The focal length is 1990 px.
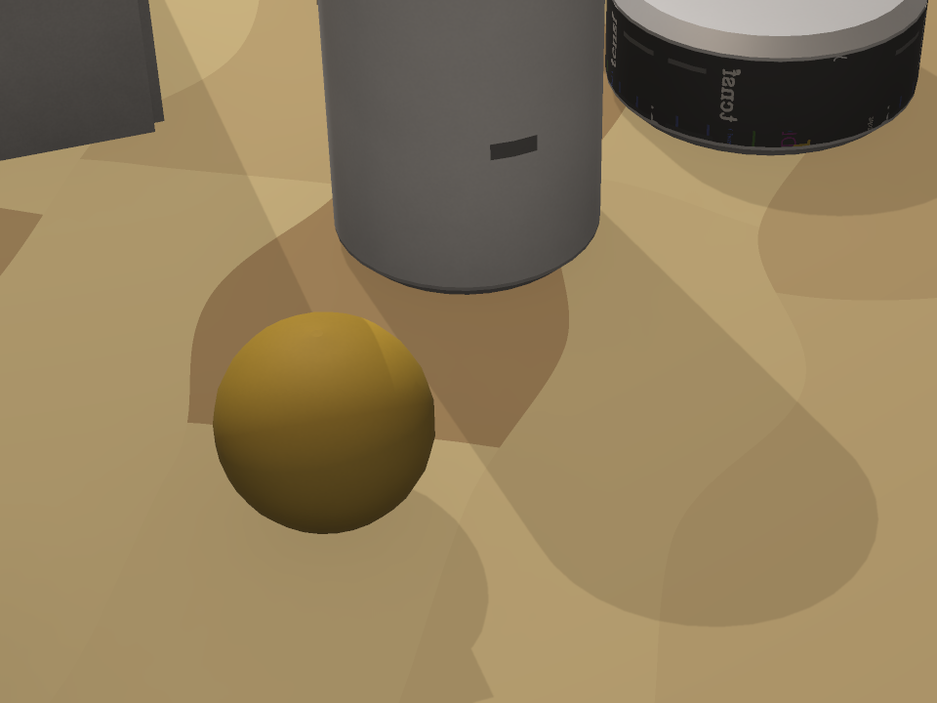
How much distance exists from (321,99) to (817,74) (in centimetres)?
13.7

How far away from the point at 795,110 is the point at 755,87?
0.041 feet

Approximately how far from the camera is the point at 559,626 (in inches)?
15.21

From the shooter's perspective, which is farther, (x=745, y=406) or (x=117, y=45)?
(x=117, y=45)

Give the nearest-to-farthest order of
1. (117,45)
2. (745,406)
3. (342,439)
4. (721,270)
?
(342,439) < (745,406) < (721,270) < (117,45)

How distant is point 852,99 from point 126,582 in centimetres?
22.9

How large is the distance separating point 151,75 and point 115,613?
0.620 ft

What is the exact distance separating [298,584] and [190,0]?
0.840 ft

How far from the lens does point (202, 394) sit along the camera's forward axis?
1.464 ft

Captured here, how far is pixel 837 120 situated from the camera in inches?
20.19

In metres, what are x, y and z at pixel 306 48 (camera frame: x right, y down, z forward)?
(-0.046, -0.087, 0.572)

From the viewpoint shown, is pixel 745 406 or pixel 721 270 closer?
pixel 745 406

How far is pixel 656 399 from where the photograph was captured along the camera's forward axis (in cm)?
44.1

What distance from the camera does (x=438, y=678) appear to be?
376mm

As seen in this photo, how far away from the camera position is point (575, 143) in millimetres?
458

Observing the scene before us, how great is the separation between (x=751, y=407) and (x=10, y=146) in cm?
21.3

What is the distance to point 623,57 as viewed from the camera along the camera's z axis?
0.528 meters

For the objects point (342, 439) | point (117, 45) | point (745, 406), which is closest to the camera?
point (342, 439)

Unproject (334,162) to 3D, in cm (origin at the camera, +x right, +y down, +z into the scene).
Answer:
(-3.2, -4.5, 47.2)

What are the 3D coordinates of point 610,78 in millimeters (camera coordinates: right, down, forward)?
(39, -74, 541)

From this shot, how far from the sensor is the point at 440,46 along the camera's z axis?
43.0 centimetres

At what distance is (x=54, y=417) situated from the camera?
44.1 centimetres
